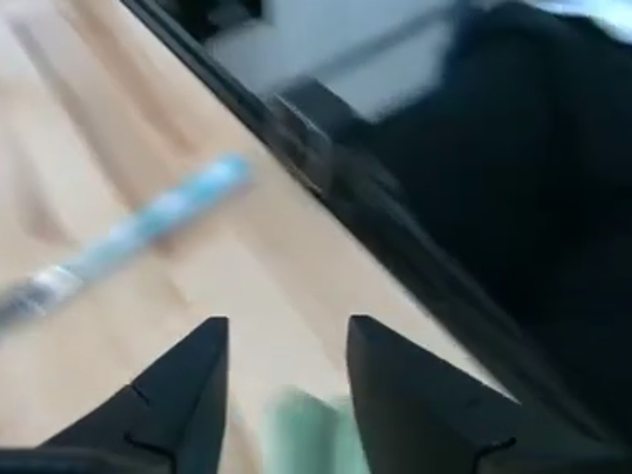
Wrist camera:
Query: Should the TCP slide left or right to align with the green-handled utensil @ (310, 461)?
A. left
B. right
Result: B
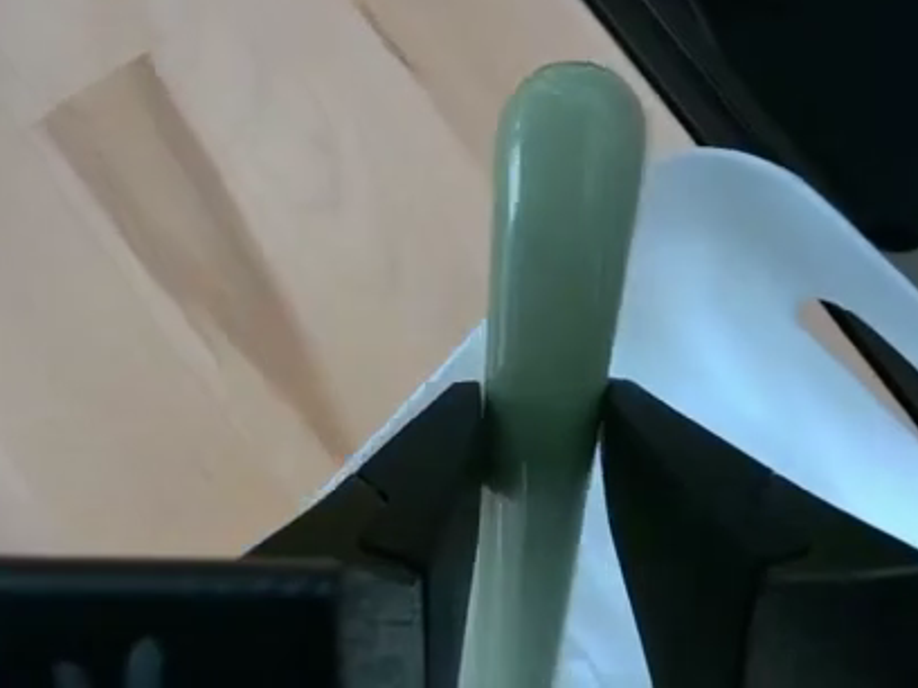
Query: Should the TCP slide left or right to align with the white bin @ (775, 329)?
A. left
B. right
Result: B
